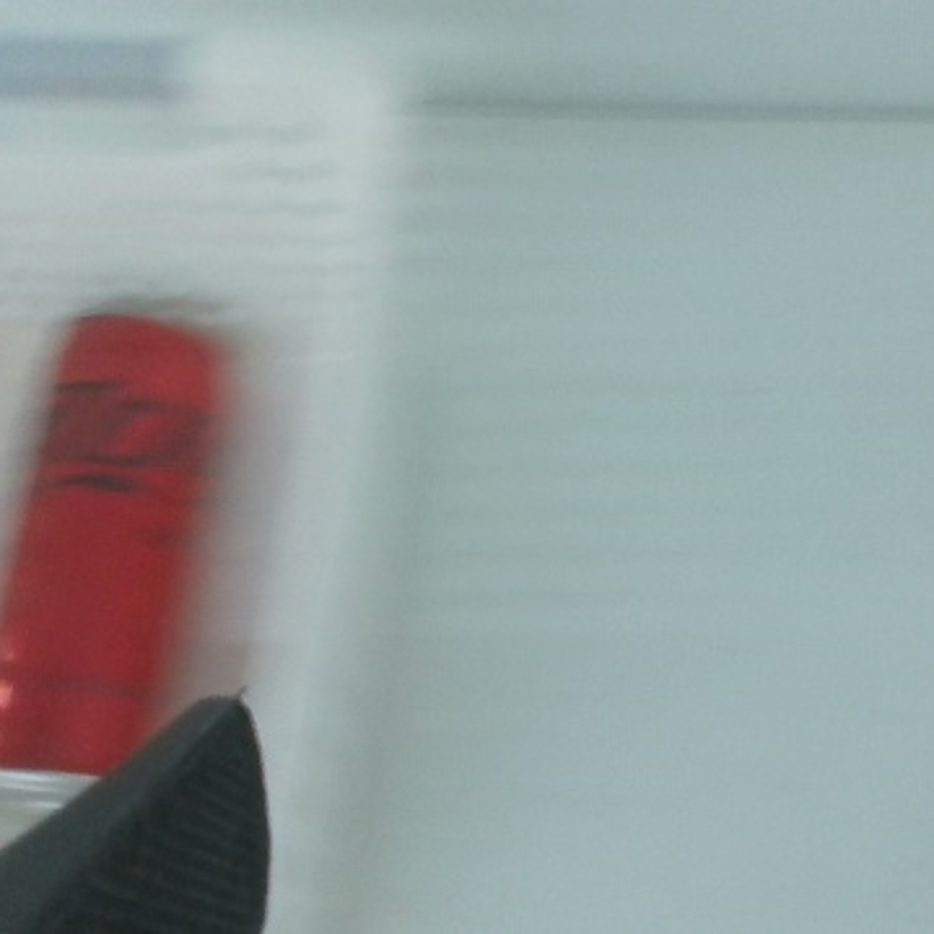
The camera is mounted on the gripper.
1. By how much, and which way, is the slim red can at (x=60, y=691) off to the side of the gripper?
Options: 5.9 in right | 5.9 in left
5.9 in left
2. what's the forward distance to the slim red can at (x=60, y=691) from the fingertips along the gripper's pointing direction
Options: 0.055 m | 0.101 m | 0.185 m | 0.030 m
0.185 m
